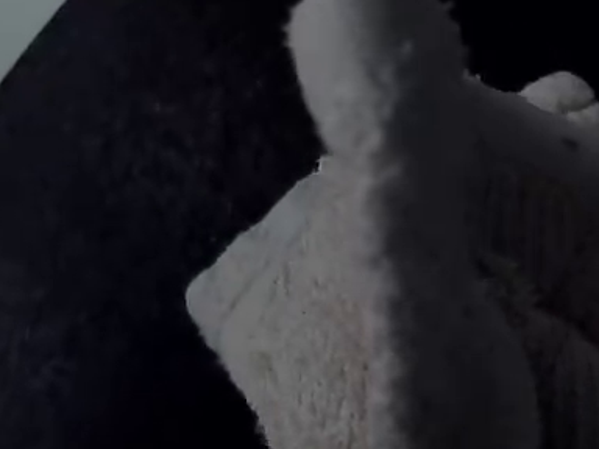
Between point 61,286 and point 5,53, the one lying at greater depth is point 5,53.
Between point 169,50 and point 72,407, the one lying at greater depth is point 169,50.
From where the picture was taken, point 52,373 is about 27.6cm away.
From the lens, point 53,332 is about 28.4cm away.
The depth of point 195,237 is 25.9cm.
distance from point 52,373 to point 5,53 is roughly 24.2cm
